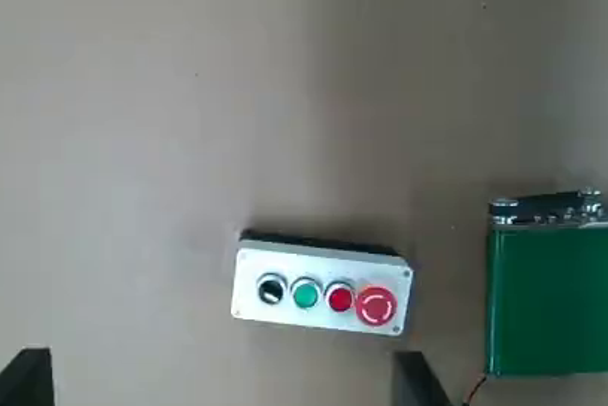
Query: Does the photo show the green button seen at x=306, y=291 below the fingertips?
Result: No.
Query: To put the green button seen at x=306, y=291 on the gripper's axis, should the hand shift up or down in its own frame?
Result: Go down.
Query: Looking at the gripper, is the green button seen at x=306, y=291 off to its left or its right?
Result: The answer is right.
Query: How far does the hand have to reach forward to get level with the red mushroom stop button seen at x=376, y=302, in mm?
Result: I'd say 375mm.
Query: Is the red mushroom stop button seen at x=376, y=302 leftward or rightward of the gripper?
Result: Right, that's it.
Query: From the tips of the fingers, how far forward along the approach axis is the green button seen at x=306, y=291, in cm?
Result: Around 38.4cm to go.
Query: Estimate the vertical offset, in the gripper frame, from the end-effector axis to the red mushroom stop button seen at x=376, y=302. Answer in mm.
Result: It's 119mm down.
